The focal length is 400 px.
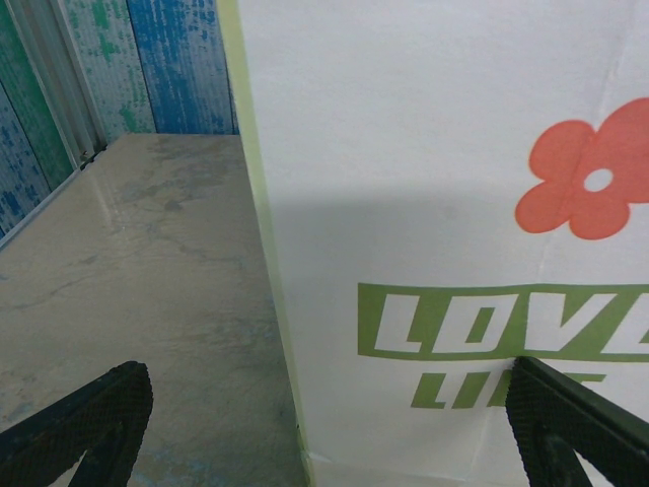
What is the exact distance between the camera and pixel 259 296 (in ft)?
0.867

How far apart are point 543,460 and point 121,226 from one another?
12.80 inches

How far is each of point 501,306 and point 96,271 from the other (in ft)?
0.920

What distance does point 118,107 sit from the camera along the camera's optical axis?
462mm

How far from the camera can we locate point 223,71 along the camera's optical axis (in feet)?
1.438

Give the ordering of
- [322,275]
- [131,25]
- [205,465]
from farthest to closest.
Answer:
[131,25] → [205,465] → [322,275]

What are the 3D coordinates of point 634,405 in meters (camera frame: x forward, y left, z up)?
(0.100, -0.079, -0.041)

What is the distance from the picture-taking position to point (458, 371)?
0.312 feet

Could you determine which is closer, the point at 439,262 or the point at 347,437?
the point at 439,262

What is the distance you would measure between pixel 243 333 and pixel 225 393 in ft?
0.132

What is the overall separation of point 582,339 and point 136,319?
0.239m

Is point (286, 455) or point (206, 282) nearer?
point (286, 455)

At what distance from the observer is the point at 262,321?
248mm

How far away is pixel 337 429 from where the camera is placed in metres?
0.113

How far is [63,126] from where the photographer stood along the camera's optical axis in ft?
1.458

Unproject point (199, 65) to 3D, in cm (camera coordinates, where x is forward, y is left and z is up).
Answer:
(43.5, 14.1, 19.7)

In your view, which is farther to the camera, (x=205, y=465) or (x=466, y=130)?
(x=205, y=465)

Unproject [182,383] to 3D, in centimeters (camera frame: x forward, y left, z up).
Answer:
(21.3, 7.8, -7.5)

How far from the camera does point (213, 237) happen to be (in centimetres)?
31.2

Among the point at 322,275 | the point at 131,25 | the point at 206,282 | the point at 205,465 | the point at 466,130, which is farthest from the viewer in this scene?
the point at 131,25

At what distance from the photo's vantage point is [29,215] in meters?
0.392

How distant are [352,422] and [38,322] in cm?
22.8

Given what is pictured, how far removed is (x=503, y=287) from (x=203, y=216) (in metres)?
0.292
